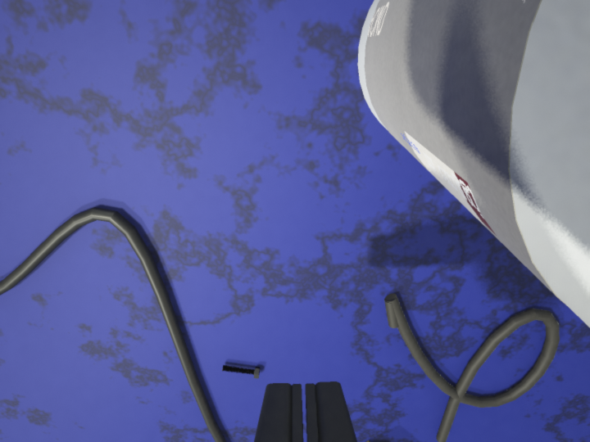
[request] How far is the fingertip position from the bolt? I need it in cm. A rough figure will do. Answer in JSON.
[reply] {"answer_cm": 9}
[request] Along the gripper frame's vertical axis, how far is the surface at column 70, row 197 from where the gripper points? I need it in cm. A rough figure will do. Answer in JSON. Count down as positive.
[reply] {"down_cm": -3}
[request] How far in the gripper's pointing direction does the surface at column 170, row 248 lie beyond the fingertips? I need it in cm. A rough figure will do. Answer in JSON.
[reply] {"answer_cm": 7}
[request] For alignment with the surface at column 70, row 197, is a left correction of the hand required? Answer in JSON.
[reply] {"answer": true}
[request] In gripper-forward terms, how far away is the surface at column 283, row 293 from the tips? I need it in cm. A rough figure will do. Answer in JSON.
[reply] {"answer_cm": 7}
[request] Q: in the gripper's frame, how should the end effector translate to align with the surface at column 170, row 248? I need it in cm. A rough figure will do. Answer in JSON. Use signs: + is right and down.
[reply] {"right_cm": -5, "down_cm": 0}
[request] What is the forward (approach-axis) distance from the jaw tips to the surface at column 70, row 197? I need it in cm. A rough figure will do. Answer in JSON.
[reply] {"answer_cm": 7}
